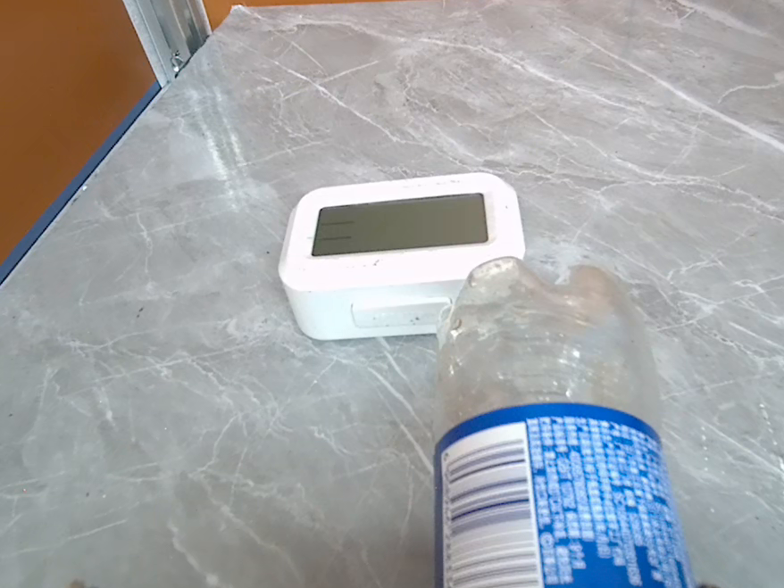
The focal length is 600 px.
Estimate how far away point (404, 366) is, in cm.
21.8
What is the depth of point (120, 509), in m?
0.20
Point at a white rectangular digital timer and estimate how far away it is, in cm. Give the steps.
Pixel: (387, 244)
Edges: (278, 270), (524, 245)
Apparent size = sqrt((524 - 278)^2 + (270 - 245)^2) = 247 px
Physical size ≈ 8.8 cm
Distance from the camera = focal length * physical size / apparent size = 600 * 8.8 / 247 = 21.4 cm
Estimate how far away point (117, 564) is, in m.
0.18
